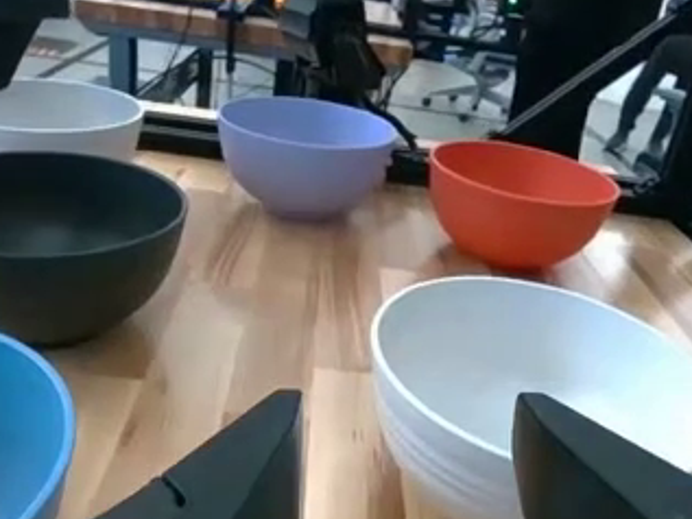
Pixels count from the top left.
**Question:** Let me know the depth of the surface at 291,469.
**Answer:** It's 89 mm away.

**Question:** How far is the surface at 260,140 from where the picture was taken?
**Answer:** Approximately 522 mm.

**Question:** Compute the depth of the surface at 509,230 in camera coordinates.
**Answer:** The depth is 511 mm.

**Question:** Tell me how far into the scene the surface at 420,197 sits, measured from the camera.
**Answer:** 683 mm.

